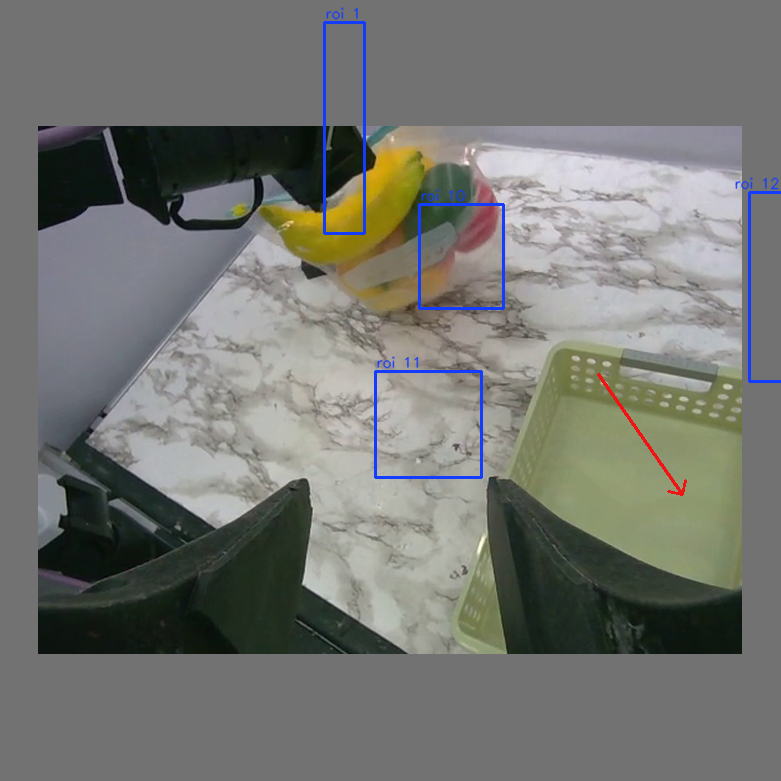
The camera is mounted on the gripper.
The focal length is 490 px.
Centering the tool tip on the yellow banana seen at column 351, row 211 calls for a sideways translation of 0.052 meters to the left.
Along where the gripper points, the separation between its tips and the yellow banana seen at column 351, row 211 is 0.337 meters.
